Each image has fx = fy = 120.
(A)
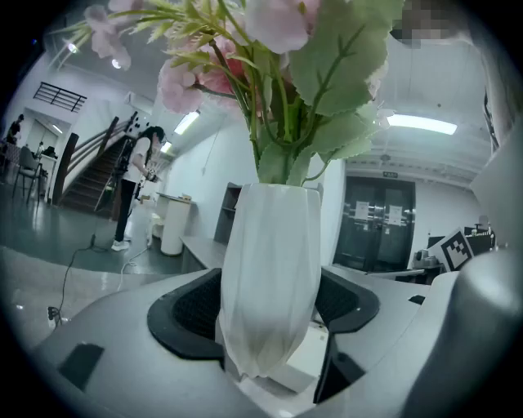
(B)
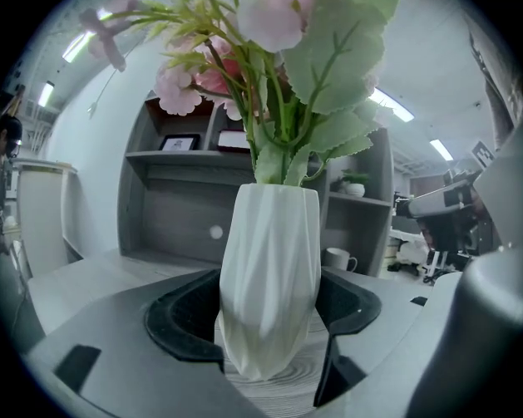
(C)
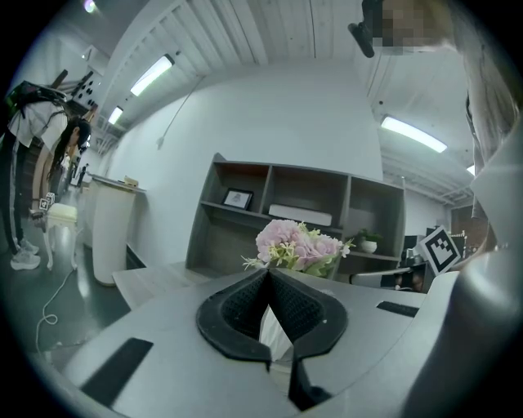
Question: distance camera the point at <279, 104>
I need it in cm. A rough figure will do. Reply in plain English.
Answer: That's 75 centimeters.

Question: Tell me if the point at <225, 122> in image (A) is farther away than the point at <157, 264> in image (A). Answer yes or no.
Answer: yes

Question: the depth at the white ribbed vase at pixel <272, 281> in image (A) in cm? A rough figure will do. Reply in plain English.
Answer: The white ribbed vase at pixel <272, 281> in image (A) sits about 6 centimeters away.

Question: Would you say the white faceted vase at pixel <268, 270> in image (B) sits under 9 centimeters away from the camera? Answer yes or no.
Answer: yes

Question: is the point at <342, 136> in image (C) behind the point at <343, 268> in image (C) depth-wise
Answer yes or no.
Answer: yes

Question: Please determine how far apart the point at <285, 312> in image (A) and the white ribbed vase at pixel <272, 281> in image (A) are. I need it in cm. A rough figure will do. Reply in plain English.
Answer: 2 centimeters

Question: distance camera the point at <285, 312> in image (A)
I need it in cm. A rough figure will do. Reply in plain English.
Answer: Maybe 6 centimeters.

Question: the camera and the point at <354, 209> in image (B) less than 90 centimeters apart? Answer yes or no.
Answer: yes

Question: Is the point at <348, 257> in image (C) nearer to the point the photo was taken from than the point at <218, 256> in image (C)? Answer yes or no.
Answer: yes

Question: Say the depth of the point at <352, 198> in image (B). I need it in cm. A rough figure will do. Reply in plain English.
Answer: Approximately 29 centimeters.

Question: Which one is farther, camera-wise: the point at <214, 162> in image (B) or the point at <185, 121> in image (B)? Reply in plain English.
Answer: My answer is the point at <185, 121> in image (B).

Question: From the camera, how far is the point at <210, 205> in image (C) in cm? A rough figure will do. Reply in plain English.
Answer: It's 54 centimeters away.

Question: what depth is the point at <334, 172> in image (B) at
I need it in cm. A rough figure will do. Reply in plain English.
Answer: It's about 42 centimeters away.

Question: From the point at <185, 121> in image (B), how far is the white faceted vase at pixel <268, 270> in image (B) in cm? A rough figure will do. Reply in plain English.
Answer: They're about 58 centimeters apart.

